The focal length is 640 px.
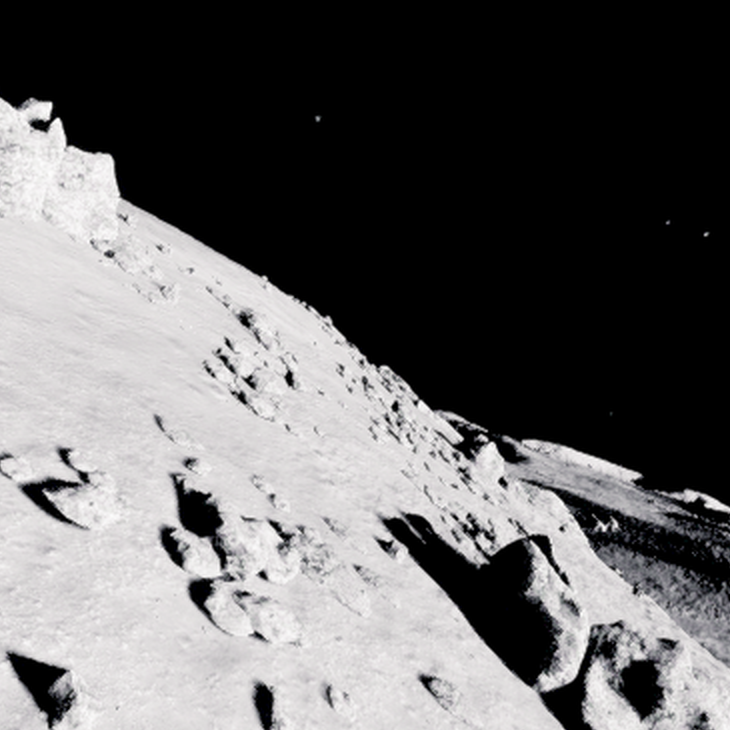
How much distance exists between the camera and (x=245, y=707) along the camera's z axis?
907 centimetres

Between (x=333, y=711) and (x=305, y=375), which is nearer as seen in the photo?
(x=333, y=711)

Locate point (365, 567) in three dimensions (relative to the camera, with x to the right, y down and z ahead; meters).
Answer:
(0.01, 4.28, 15.05)

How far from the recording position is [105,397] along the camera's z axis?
13.5 metres

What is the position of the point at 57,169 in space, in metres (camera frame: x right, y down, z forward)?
(-9.63, -6.17, 19.24)

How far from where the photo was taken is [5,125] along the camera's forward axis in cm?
1826

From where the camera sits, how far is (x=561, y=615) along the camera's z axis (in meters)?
16.2

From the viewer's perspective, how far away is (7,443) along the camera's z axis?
33.6 ft

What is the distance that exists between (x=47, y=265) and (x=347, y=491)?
10305 millimetres

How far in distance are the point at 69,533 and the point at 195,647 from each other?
2344 mm

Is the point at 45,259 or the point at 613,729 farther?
the point at 45,259

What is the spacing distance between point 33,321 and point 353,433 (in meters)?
12.9

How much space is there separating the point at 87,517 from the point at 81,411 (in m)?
3.48

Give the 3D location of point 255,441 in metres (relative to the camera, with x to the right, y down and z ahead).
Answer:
(-2.82, 1.81, 16.99)

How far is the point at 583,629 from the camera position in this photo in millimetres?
16325

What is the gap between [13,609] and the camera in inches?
309

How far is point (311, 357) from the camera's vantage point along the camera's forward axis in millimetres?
31360

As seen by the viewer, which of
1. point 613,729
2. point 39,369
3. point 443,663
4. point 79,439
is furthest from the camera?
point 613,729

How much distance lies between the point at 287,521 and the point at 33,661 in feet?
23.4

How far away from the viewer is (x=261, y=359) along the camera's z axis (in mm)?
23495

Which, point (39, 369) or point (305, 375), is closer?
point (39, 369)

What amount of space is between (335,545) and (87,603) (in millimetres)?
6967

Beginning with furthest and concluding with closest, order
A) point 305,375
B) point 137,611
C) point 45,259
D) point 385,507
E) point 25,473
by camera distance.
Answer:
point 305,375 > point 385,507 > point 45,259 > point 25,473 > point 137,611
